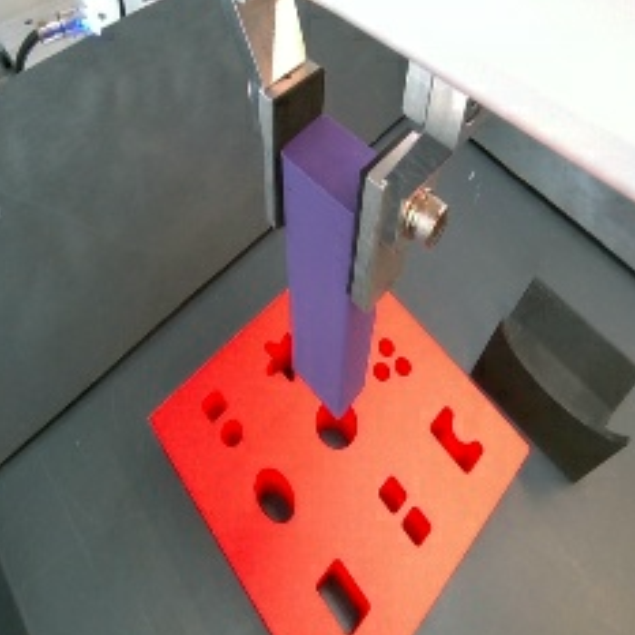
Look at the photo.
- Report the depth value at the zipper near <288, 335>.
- The camera can't see the zipper from here.
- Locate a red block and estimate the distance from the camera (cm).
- <235, 453>, 34.3 cm
